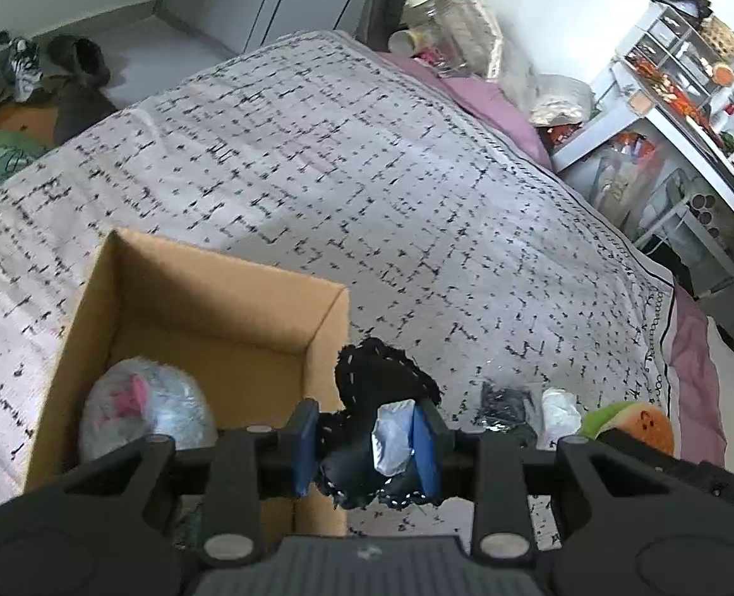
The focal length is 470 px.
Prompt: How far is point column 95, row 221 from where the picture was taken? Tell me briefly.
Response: 33.7 cm.

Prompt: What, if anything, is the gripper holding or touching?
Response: The gripper is holding a soft black item with scalloped edges and a silvery-white patch.

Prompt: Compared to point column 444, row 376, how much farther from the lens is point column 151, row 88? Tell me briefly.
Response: The gap is 73.5 cm.

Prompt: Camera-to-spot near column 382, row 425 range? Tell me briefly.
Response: It's about 13.5 cm away.

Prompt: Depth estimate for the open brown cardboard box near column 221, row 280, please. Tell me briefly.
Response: The depth is 27.7 cm.

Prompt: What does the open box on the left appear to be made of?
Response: Brown cardboard

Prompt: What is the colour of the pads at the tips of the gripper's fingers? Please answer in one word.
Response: Blue

